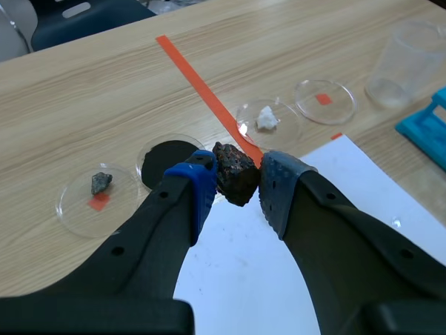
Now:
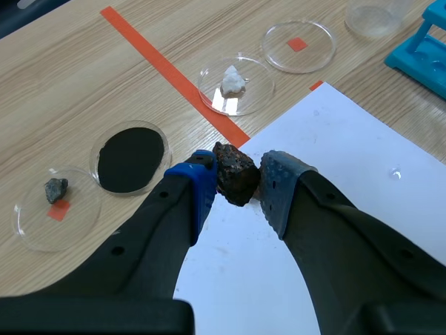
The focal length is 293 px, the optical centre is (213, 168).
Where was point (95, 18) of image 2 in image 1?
[150, 42]
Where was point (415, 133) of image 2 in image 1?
[416, 191]
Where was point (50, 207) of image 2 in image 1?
[91, 198]
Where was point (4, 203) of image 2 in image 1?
[48, 186]
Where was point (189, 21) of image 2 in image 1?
[233, 61]
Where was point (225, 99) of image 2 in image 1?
[258, 133]
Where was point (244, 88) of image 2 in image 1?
[275, 127]
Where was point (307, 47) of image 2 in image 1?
[332, 103]
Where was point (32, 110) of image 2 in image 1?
[84, 109]
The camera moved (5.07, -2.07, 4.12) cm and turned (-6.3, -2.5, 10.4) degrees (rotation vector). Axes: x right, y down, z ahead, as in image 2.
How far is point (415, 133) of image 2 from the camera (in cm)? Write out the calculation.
Same point in image 1: (416, 191)
Lens distortion: small
Corrected for the turn = (416, 191) rotated by (6.3, 2.5, -10.4) degrees = (434, 120)
Parallax in x = 434 - 415 = 19 px
Pixels from centre = 434 - 213 = 221 px
Depth = (focal length * move right - pixels from centre * move ahead) / parallax = (293 * 5.07 - 221 * 4.12) / 19 = (1485.51 - 910.52) / 19 = 574.99 / 19 = 30.3 cm
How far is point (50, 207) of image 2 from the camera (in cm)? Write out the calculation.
Same point in image 1: (91, 198)
Lens distortion: small
Corrected for the turn = (91, 198) rotated by (6.3, 2.5, -10.4) degrees = (111, 185)
Parallax in x = 111 - 50 = 61 px
Pixels from centre = 111 - 213 = -102 px
Depth = (focal length * move right - pixels from centre * move ahead) / parallax = (293 * 5.07 - (-102) * 4.12) / 61 = (1485.51 - (-420.24)) / 61 = 1905.75 / 61 = 31.2 cm
